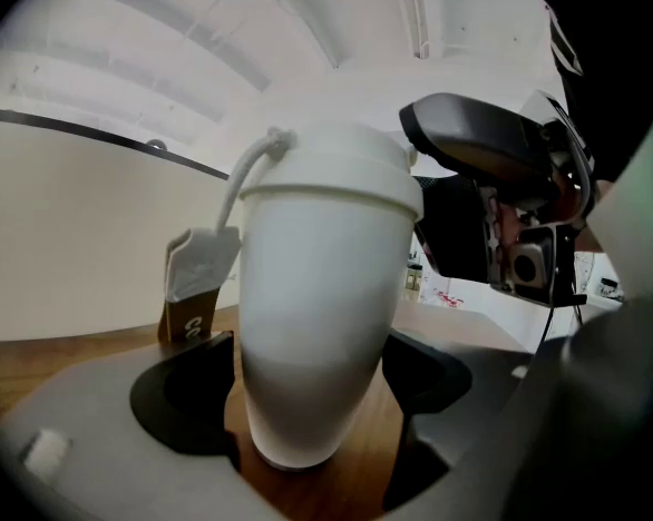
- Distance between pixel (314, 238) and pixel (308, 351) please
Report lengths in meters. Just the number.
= 0.049
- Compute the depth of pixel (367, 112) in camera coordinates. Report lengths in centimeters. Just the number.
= 154.8
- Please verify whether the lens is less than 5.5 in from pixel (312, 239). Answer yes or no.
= yes
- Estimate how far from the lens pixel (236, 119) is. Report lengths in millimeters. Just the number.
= 2541
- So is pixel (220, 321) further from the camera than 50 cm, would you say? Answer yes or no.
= no
